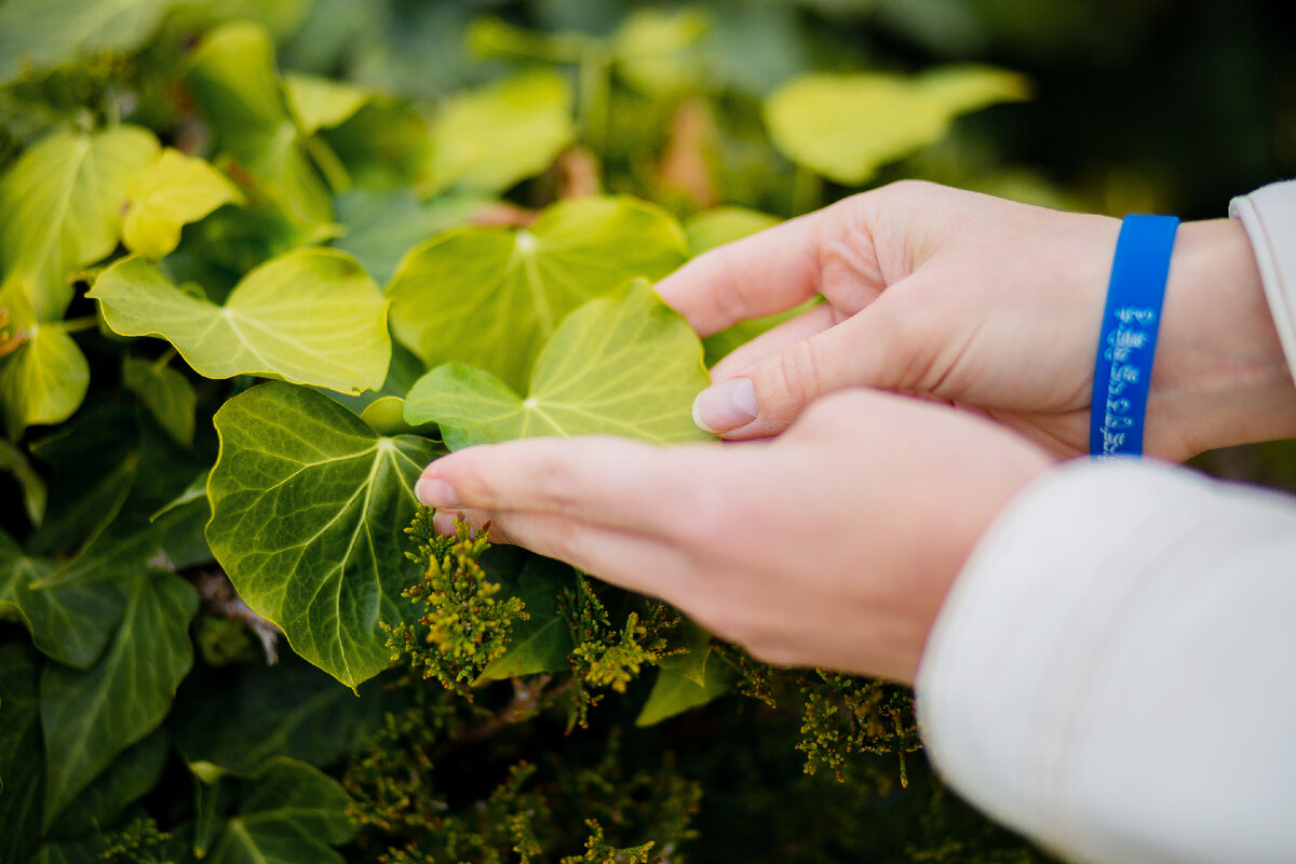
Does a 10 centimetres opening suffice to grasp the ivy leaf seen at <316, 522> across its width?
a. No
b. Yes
b
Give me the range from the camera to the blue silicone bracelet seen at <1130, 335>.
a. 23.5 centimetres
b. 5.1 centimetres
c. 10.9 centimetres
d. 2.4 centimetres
a
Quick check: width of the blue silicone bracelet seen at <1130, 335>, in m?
0.013 metres
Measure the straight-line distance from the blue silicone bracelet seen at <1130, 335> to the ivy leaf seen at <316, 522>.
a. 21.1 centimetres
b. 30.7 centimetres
a
